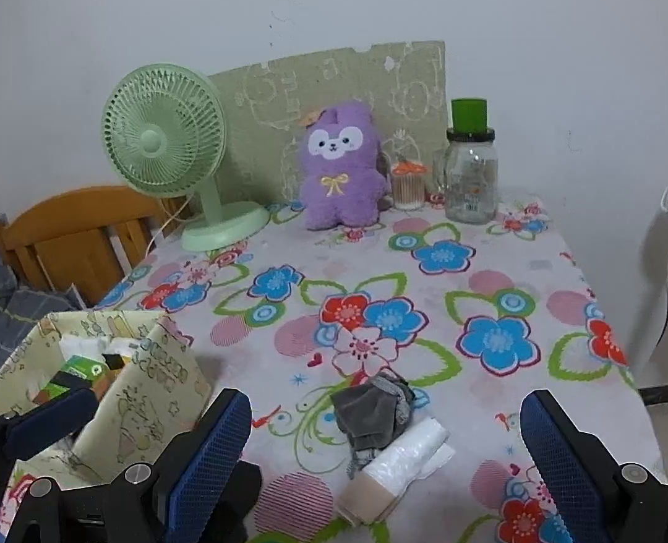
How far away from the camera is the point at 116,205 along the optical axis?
2.645ft

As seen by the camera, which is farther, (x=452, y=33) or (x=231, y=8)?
(x=231, y=8)

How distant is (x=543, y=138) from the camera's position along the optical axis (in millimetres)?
578

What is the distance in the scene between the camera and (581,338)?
0.309 metres

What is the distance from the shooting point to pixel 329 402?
310 mm

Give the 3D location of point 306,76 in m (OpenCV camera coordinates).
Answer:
(-0.058, -0.348, 0.622)

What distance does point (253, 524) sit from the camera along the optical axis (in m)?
0.222

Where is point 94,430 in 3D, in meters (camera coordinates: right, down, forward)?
(-0.159, 0.098, 0.195)

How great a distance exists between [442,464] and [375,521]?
64mm

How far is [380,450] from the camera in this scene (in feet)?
0.847

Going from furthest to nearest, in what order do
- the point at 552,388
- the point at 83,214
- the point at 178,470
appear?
the point at 83,214 → the point at 552,388 → the point at 178,470

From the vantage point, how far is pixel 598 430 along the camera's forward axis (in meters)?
0.222

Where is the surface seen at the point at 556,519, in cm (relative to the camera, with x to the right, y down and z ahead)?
(13.9, 16.1, 17.6)

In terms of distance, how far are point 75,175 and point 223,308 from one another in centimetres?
72.7

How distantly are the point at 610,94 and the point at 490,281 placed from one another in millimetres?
461

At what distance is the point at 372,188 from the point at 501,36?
1.148ft

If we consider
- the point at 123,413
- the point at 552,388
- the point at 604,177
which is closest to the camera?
the point at 123,413

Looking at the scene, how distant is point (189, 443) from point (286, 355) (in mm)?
289

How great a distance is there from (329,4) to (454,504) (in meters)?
0.706

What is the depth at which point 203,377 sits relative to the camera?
331mm

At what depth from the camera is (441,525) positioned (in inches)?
7.80

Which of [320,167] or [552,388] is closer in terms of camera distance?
[552,388]

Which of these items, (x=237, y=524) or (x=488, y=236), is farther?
(x=488, y=236)
